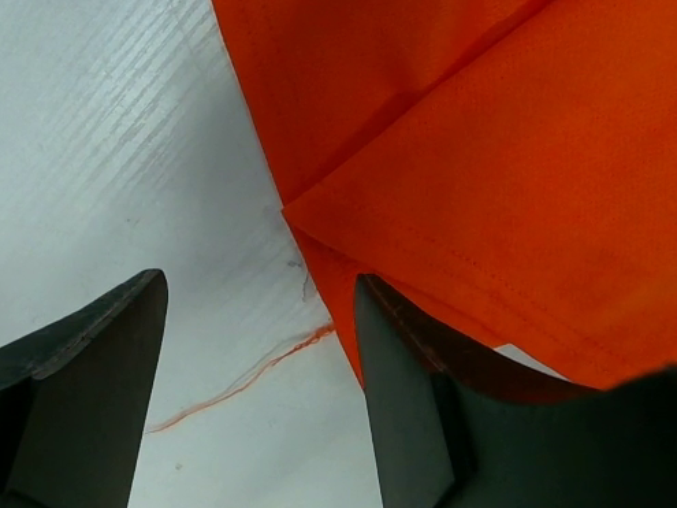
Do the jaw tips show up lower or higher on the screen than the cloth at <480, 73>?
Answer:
In the picture, the jaw tips appear lower than the cloth at <480, 73>.
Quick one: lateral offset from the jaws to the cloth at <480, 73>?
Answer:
It comes to 2.5 inches right.
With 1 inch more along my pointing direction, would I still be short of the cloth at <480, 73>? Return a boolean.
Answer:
true
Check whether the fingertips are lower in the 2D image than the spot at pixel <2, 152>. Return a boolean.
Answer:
True.
